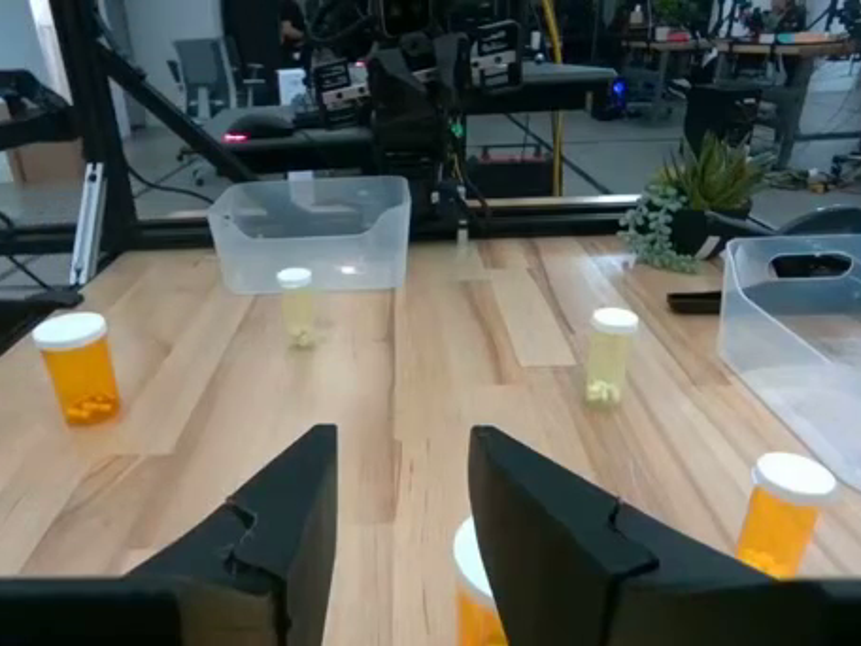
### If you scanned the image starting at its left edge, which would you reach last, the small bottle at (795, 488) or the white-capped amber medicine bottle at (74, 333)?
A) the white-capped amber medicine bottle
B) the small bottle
B)

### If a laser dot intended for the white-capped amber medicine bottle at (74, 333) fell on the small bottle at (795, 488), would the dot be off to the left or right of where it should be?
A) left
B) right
B)

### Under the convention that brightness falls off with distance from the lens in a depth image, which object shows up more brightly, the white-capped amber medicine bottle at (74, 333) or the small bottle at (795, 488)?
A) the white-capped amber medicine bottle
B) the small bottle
B)

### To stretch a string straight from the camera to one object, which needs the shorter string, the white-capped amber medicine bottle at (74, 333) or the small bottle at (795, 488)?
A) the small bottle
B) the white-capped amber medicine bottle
A)

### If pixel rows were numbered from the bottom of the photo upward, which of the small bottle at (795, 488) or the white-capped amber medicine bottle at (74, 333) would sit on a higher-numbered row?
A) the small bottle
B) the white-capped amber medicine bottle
B)

